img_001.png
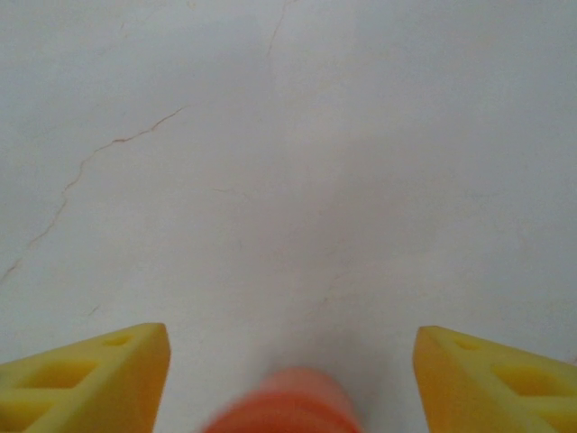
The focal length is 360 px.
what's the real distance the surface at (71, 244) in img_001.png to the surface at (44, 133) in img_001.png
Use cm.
8.9
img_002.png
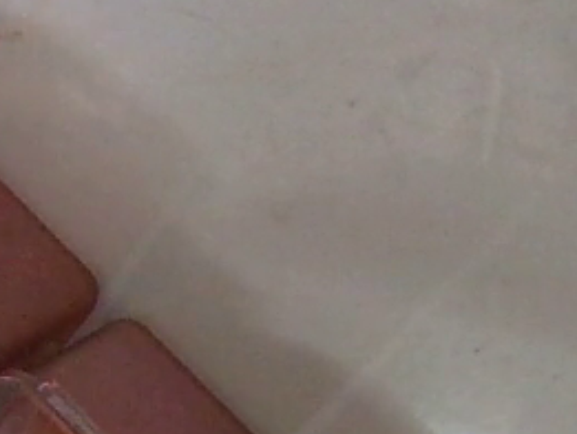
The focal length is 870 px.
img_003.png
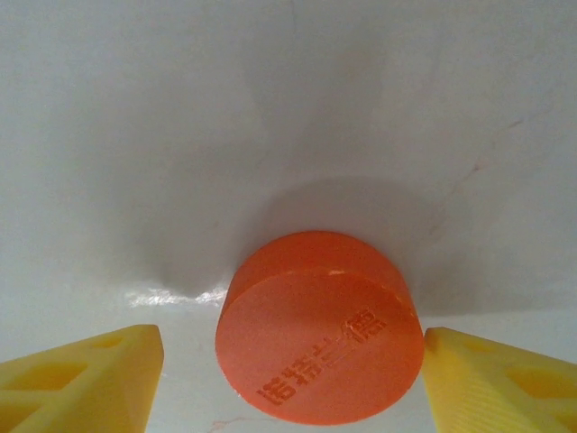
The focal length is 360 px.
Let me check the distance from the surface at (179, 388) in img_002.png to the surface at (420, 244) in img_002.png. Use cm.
3.2
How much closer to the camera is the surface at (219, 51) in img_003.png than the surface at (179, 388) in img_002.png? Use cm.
2.4
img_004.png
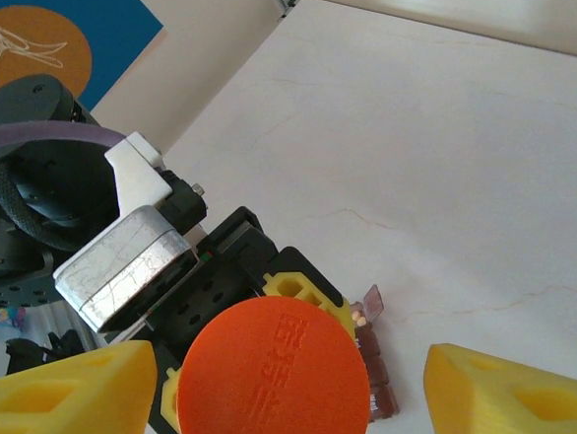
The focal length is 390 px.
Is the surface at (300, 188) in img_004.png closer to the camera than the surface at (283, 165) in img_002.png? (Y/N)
N
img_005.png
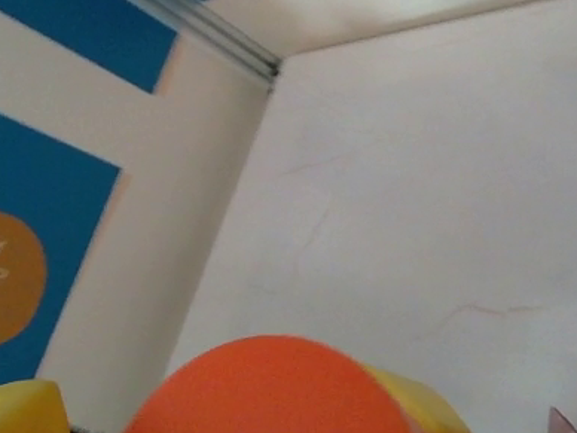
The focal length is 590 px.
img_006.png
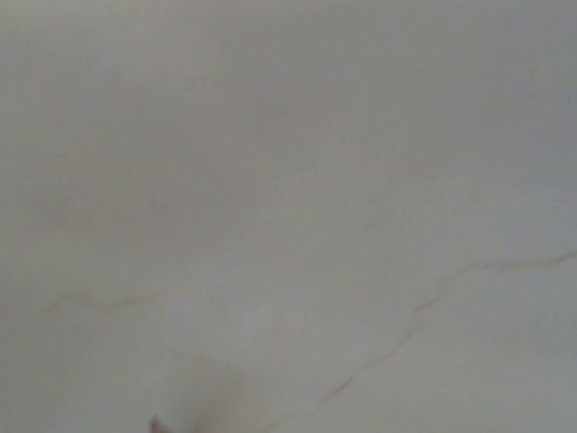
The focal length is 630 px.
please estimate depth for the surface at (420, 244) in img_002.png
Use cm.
9.0
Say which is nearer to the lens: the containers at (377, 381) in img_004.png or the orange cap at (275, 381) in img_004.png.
orange cap
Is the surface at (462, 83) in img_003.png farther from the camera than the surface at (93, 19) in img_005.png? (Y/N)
N
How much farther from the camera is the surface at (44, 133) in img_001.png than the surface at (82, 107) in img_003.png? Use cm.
15.4
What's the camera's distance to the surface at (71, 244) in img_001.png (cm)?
20.4
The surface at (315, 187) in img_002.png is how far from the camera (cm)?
9.3
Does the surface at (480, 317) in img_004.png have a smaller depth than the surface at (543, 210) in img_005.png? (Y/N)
Y
